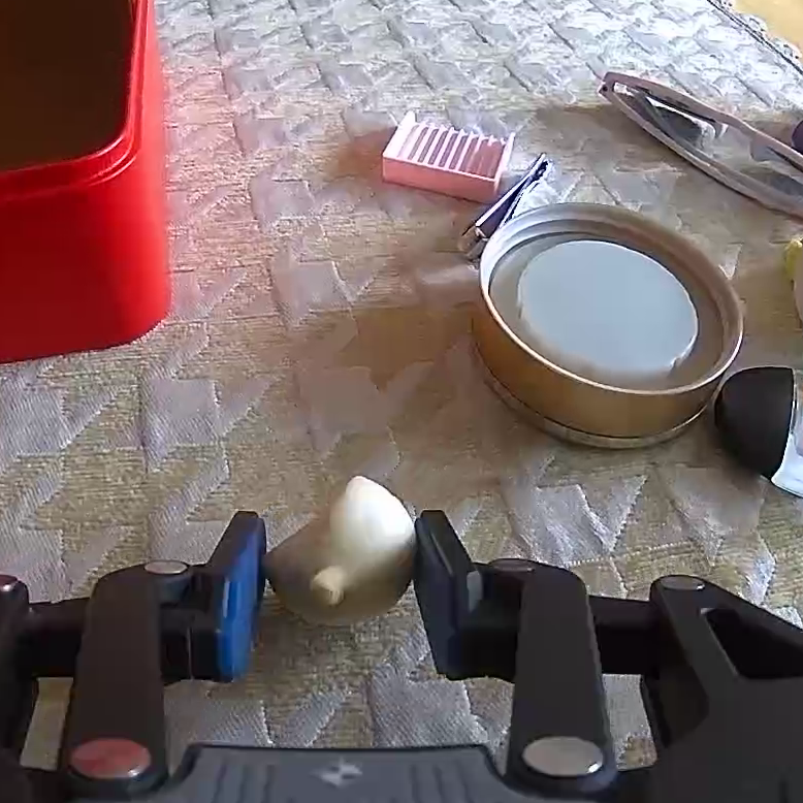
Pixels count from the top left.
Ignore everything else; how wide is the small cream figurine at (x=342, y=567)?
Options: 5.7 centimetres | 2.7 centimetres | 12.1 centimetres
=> 2.7 centimetres
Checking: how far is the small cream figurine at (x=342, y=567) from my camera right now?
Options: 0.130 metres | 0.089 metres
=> 0.130 metres
